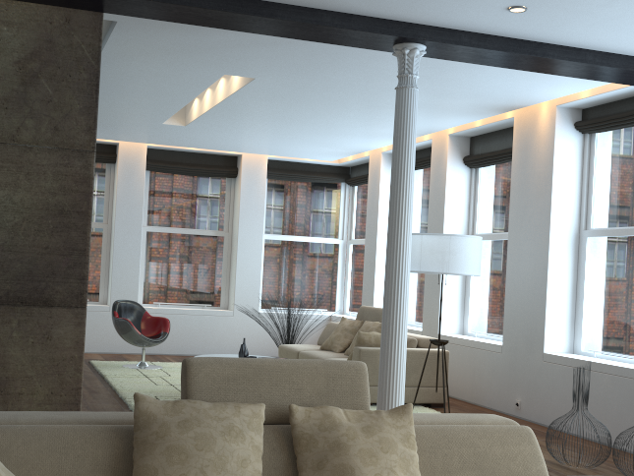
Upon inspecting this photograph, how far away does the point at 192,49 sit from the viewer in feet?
22.4

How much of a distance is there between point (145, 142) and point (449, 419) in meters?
9.00

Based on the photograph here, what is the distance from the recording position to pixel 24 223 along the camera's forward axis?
538 cm

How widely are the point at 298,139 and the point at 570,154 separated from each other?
3.82 meters

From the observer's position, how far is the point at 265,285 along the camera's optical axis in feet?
43.8

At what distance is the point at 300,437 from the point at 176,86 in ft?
18.0

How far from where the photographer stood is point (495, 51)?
6.12 metres

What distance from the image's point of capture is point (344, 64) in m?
7.09

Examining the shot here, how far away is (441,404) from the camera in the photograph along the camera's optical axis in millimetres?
8962

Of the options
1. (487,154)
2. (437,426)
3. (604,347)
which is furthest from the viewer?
(487,154)

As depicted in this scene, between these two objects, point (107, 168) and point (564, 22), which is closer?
point (564, 22)

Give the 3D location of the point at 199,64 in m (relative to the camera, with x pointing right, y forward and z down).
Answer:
(-0.99, 7.30, -1.45)

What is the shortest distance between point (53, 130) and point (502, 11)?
292 cm

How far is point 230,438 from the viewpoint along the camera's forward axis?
3165 millimetres

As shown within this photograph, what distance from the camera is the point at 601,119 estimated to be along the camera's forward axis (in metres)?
8.10

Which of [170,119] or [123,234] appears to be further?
[123,234]

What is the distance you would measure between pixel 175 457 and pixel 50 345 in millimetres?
2649

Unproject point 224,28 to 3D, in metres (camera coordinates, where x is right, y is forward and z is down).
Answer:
(-0.61, 5.79, -1.39)

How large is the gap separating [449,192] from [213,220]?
166 inches

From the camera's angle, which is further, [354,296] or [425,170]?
[354,296]

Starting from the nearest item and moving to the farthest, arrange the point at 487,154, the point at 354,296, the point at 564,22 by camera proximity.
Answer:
the point at 564,22 < the point at 487,154 < the point at 354,296

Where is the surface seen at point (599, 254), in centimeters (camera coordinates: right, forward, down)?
(259, 819, 15)

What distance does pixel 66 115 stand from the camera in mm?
5486
